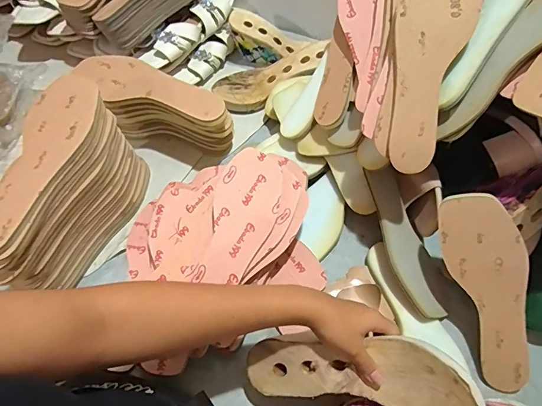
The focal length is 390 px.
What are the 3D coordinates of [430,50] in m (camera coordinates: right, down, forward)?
(0.178, -0.170, 0.440)

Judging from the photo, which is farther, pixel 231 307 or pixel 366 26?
pixel 366 26

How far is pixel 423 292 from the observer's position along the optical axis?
0.521m

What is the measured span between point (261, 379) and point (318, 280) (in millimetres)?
157

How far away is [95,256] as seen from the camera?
56.9 centimetres

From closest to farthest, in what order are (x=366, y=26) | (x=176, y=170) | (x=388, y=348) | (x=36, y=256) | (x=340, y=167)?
1. (x=388, y=348)
2. (x=36, y=256)
3. (x=366, y=26)
4. (x=340, y=167)
5. (x=176, y=170)

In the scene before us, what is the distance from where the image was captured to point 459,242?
1.551 ft

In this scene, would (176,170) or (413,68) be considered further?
(176,170)

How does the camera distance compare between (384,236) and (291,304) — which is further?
(384,236)

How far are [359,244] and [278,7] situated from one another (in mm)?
512

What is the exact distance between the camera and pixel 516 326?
0.469 meters

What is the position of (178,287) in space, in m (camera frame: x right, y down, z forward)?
(-0.085, 0.077, 0.359)

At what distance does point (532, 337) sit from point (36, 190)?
64.5cm

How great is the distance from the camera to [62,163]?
45.1 centimetres

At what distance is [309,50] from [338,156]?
0.223 meters

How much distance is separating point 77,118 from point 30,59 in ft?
1.473

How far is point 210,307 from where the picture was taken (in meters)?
0.359

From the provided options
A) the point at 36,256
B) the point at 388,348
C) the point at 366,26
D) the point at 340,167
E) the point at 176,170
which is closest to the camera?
the point at 388,348

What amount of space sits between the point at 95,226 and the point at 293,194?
27.5 centimetres

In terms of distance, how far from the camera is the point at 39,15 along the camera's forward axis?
0.719 m

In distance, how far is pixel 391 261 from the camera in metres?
0.527

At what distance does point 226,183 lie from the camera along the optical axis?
50.4cm

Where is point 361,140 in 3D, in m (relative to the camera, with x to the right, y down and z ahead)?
(0.124, -0.085, 0.540)
